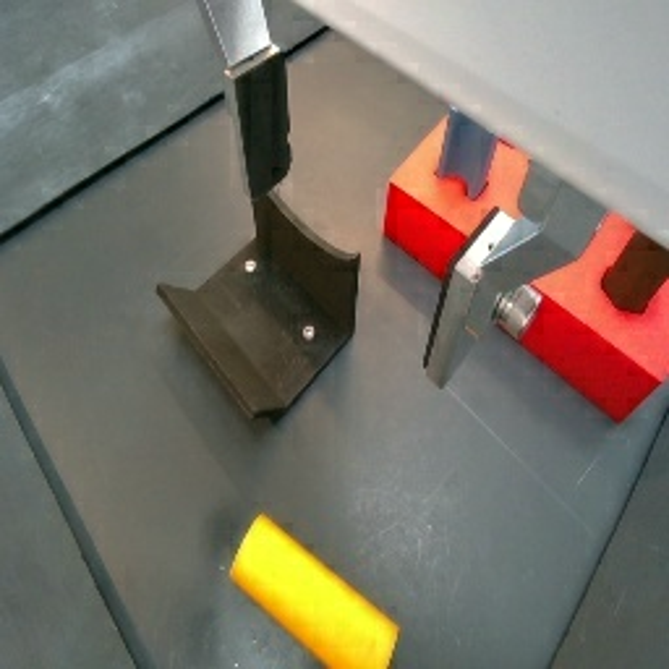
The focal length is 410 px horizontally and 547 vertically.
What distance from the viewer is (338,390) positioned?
1.059ft

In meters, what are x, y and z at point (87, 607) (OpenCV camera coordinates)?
(-0.144, 0.123, 0.242)

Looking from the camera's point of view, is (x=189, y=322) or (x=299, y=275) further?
(x=299, y=275)

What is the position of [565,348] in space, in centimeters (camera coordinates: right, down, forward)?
(18.4, 0.8, 31.2)

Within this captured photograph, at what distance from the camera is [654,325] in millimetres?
290

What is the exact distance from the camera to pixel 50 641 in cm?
22.1

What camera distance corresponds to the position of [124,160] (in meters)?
0.440

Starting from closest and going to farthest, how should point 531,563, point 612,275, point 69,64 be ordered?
1. point 531,563
2. point 612,275
3. point 69,64

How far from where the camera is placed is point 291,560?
0.812ft

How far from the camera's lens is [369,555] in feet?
0.887

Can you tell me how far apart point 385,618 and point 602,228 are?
0.286 m

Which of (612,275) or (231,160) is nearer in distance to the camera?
(612,275)

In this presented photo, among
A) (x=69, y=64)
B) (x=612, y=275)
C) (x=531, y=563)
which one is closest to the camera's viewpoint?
(x=531, y=563)

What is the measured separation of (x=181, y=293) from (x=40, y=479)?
0.139 meters

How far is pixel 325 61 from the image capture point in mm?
525

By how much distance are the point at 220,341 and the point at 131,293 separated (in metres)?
0.107

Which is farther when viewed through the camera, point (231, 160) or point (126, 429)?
point (231, 160)

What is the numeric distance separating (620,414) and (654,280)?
0.259 feet

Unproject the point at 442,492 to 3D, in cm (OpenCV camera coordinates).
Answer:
(8.2, 8.4, 28.9)

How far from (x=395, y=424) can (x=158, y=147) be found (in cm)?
34.6

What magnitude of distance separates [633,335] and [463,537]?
0.530 feet

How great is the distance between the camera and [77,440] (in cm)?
30.4

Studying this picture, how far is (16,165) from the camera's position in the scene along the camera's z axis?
387 millimetres
